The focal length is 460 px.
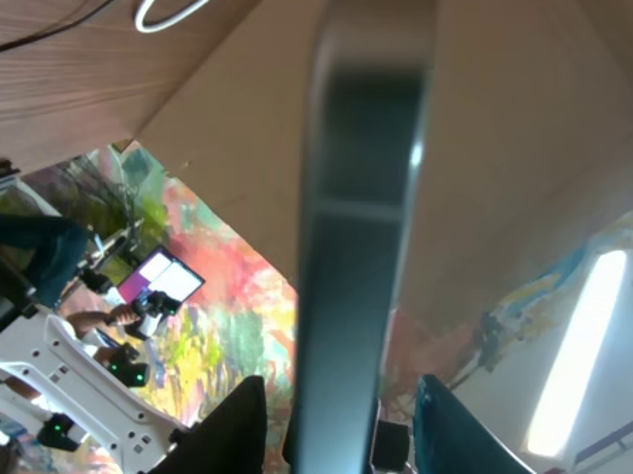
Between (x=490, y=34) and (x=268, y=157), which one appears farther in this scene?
(x=268, y=157)

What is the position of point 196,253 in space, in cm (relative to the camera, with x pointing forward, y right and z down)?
(274.4, -70.1, 9.9)

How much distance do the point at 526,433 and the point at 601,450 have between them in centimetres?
36.6

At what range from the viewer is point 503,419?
277.4 cm

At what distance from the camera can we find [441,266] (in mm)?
986

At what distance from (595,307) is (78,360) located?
221.2cm

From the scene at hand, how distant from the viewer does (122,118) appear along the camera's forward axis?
79.6 centimetres

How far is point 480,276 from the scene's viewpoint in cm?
98.4

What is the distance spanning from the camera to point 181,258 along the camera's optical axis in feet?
9.036

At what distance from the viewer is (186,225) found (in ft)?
8.804

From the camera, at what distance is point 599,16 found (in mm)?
732

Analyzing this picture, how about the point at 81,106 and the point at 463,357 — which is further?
the point at 463,357

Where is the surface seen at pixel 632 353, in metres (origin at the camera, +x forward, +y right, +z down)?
(2.150, 1.555, 0.572)

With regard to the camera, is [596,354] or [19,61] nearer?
[19,61]

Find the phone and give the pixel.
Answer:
(351, 234)

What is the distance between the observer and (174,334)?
295.7 centimetres

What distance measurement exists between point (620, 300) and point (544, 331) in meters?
0.582

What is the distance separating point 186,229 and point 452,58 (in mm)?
2136
